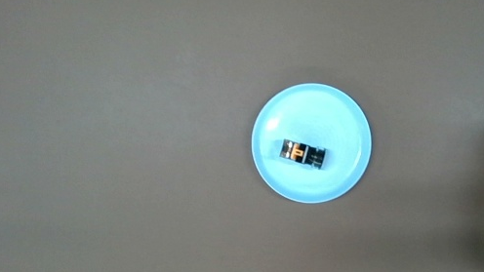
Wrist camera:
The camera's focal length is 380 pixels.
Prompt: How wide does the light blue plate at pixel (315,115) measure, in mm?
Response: 186

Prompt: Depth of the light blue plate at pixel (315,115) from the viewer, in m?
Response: 0.599

